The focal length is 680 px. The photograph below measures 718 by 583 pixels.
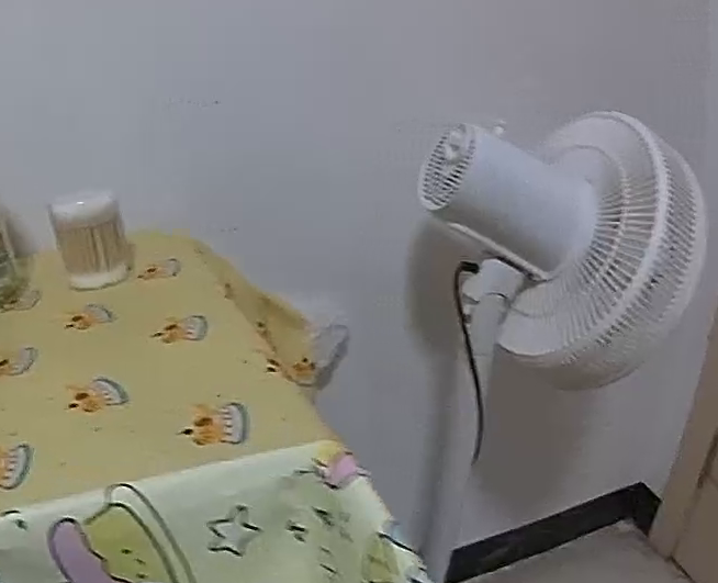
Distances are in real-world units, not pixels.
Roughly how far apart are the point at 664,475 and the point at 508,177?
0.927 meters

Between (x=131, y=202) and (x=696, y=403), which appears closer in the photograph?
(x=131, y=202)

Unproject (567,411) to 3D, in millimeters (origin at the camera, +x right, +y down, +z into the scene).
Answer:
(342, 170, 1054)

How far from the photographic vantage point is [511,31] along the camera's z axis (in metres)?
0.748

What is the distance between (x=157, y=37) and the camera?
1.922 ft

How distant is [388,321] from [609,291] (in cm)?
30.8

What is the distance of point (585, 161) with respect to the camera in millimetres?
653

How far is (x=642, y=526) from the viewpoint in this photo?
125.9 cm

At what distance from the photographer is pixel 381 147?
73.0 cm

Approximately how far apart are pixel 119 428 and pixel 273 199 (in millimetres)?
398

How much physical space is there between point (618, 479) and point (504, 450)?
34.7cm

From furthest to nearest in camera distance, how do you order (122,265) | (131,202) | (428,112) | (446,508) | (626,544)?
(626,544), (446,508), (428,112), (131,202), (122,265)

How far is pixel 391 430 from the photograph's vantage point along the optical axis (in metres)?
0.882

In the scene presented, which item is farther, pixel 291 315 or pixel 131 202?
pixel 291 315

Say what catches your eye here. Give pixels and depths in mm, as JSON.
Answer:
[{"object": "white floor fan", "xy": [562, 245], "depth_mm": 623}]

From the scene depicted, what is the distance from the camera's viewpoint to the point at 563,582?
3.768 feet

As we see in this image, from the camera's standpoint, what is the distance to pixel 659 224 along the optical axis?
55.0cm

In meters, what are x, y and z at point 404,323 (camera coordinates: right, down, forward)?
(0.055, 0.037, 0.827)
